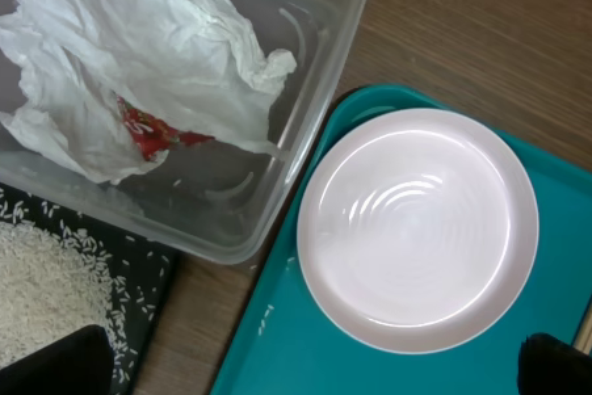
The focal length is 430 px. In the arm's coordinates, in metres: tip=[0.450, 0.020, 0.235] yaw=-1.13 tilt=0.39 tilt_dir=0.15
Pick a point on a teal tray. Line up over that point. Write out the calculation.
Teal tray: at (306, 382)
Where the gripper would land: (282, 220)
Error right in the picture ≈ 0.020 m
Error up in the picture ≈ -0.133 m
Picture right, in the arm's axes = (cos(yaw), sin(yaw)) = (cos(-1.13), sin(-1.13)) = (0.427, -0.904)
Picture up, in the arm's axes = (-sin(yaw), cos(yaw)) = (0.904, 0.427)
Move = error right × picture right + error up × picture up = 0.020 × (0.427, -0.904) + (-0.133) × (0.904, 0.427) = (-0.112, -0.075) m
Goal = tip + move = (0.450, 0.020) + (-0.112, -0.075) = (0.338, -0.055) m
Length of the move = √((-0.112)² + (-0.075)²) = 0.135 m
Already lined up (within 0.02 m)? 0.135 ≥ 0.02, so no
